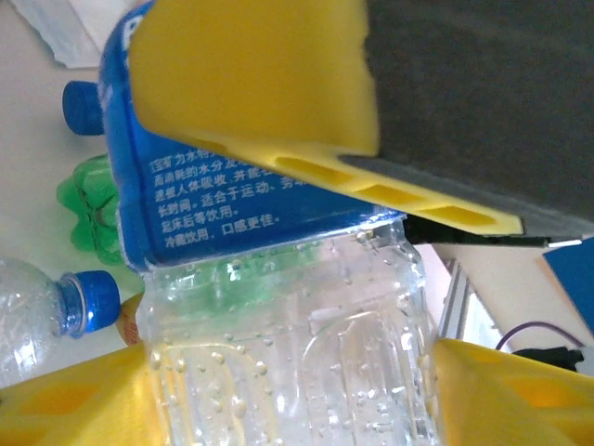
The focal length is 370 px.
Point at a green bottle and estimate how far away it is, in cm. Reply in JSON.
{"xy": [89, 192], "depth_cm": 18.6}
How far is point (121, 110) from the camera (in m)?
0.067
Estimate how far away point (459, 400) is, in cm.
7.8
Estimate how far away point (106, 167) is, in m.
0.192
